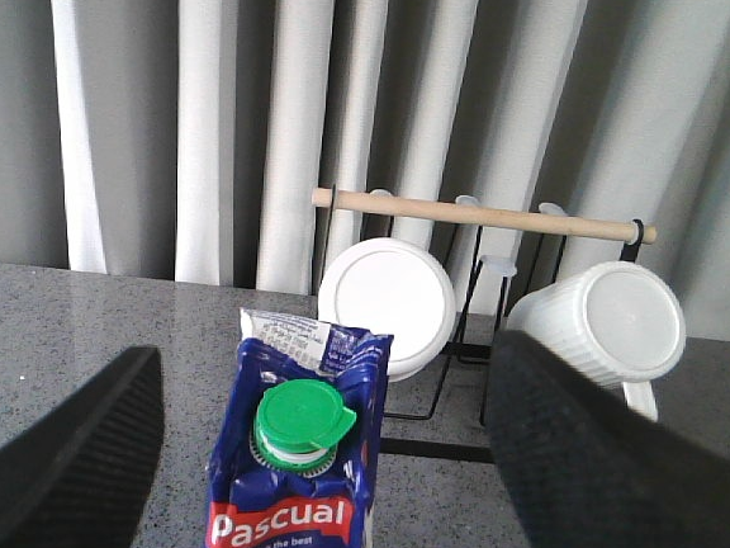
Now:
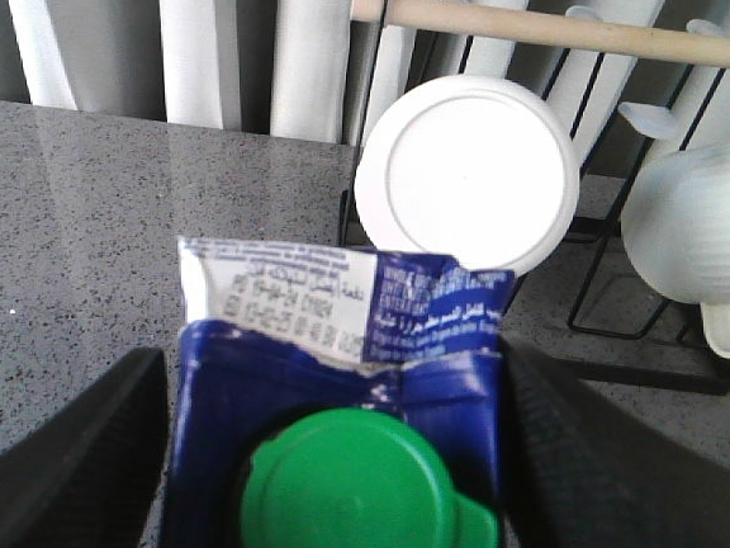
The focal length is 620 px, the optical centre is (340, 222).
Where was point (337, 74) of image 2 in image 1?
[307, 243]
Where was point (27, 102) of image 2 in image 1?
[67, 268]
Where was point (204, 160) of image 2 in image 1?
[205, 308]
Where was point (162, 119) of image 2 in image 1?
[173, 280]
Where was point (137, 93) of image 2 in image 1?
[154, 261]
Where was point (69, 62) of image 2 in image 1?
[106, 238]
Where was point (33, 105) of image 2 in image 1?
[72, 271]
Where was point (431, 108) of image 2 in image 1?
[362, 258]
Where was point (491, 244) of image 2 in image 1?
[402, 342]
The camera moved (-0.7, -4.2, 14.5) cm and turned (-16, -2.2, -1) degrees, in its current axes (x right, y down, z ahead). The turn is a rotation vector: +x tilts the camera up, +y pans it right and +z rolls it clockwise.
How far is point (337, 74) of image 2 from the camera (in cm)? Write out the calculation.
In image 1: (307, 243)
Lens distortion: small
Corrected for the turn = (307, 243) rotated by (16, 2.2, 1) degrees = (332, 66)
Parallax in y = 66 - 74 = -8 px, too small to triangulate
Estimated depth ≈ 46.2 cm
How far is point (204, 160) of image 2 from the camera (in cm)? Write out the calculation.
In image 1: (205, 308)
Lens distortion: small
Corrected for the turn = (205, 308) rotated by (16, 2.2, 1) degrees = (230, 132)
Parallax in y = 132 - 160 = -28 px
Pixels from centre = 132 - 222 = -90 px
Depth = (focal length × move down - pixels from centre × move ahead) / parallax = (620 × (-4.2) - (-90) × 14.5) / (-28) = (-2604 - (-1305)) / (-28) = -1299 / (-28) = 46.4 cm
